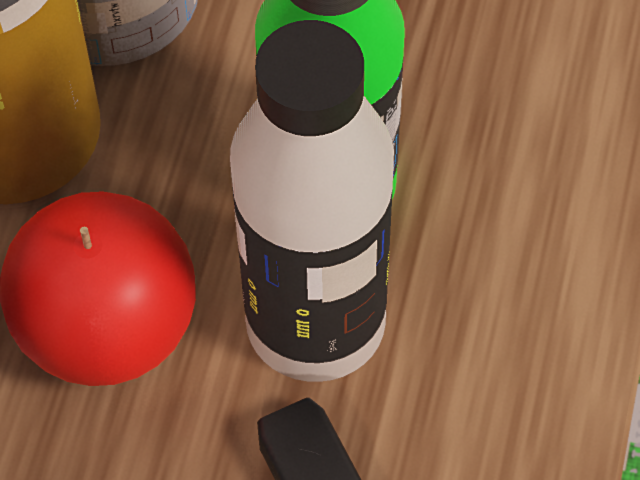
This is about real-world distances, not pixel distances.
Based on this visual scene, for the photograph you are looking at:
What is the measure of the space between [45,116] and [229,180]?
7.9cm

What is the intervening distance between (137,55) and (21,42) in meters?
0.107

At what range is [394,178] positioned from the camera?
66.2 centimetres

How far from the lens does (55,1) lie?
23.30 inches

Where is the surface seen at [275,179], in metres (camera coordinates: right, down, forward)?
(-0.013, -0.017, 0.535)

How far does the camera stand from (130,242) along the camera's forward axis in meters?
0.599

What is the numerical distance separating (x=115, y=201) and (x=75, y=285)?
0.034 metres

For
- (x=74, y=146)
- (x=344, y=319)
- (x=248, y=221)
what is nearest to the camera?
(x=248, y=221)

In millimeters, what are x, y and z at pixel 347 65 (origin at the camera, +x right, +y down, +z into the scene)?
(8, -48, 513)

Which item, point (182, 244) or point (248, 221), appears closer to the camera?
point (248, 221)

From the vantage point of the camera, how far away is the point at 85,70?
2.109 ft

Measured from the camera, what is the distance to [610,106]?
0.691 metres

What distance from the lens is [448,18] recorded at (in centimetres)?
71.0

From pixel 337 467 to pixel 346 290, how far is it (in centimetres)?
6.3

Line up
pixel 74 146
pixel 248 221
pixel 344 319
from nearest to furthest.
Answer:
1. pixel 248 221
2. pixel 344 319
3. pixel 74 146

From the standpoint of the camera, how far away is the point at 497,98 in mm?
693

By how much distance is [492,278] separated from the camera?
657mm

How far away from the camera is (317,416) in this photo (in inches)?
24.28

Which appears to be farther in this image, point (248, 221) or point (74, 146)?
point (74, 146)

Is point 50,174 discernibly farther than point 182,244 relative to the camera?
Yes

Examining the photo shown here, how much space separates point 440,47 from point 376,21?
13.1 centimetres

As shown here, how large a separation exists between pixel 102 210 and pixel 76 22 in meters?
0.065

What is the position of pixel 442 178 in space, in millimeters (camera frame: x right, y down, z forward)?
(44, -22, 677)
